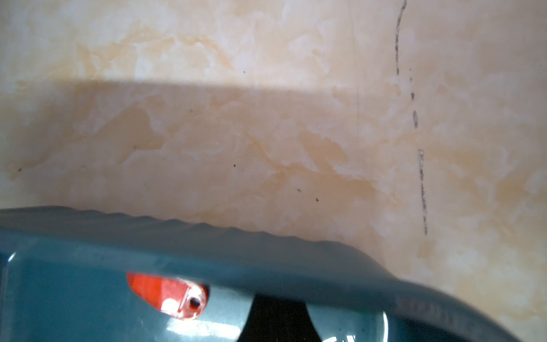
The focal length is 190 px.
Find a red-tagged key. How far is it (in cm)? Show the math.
Position in the image: (177, 297)
Edge pixels: (131, 289), (206, 304)
Size in the image = sqrt((206 - 131)^2 + (304 - 289)^2) = 76 px
True size ≈ 4.1 cm
Depth = focal length * true size / size in the image = 190 * 4.1 / 76 = 10.2 cm
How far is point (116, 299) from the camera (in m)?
0.11
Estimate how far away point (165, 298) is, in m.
0.10
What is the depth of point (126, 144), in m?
0.12
